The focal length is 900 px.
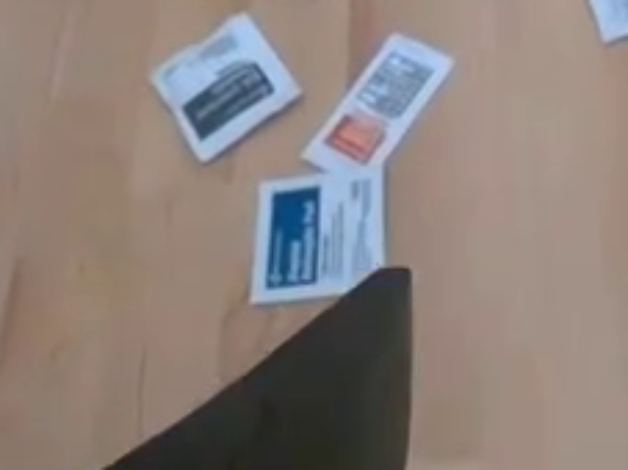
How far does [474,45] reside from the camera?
0.346 m

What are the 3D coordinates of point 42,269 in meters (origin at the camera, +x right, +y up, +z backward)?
(-0.104, -0.012, -0.374)

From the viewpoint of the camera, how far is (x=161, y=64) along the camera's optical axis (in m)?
0.397

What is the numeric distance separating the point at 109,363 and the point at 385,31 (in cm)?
16.6

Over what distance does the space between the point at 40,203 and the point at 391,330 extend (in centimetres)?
32.5

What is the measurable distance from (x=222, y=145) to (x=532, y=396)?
0.159 m

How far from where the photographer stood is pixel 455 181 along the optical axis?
0.326 m

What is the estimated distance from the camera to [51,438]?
1.127 feet

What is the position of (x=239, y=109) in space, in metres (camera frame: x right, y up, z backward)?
(-0.029, 0.052, -0.371)

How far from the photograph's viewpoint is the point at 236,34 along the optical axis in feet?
1.275

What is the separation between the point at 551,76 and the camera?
0.329m

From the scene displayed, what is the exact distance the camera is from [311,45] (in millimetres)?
374

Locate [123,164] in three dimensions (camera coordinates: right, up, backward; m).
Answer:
(-0.076, 0.030, -0.382)

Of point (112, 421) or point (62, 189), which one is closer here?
point (112, 421)

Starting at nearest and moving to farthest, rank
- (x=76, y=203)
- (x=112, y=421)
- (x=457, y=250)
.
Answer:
(x=457, y=250), (x=112, y=421), (x=76, y=203)

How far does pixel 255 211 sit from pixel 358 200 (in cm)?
4.1

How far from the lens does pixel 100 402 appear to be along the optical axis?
342 millimetres

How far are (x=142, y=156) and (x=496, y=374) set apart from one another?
174 mm

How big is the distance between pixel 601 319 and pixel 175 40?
222 millimetres

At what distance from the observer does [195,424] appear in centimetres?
7.0

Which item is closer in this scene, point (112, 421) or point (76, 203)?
point (112, 421)

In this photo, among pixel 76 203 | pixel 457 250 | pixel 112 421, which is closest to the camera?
pixel 457 250
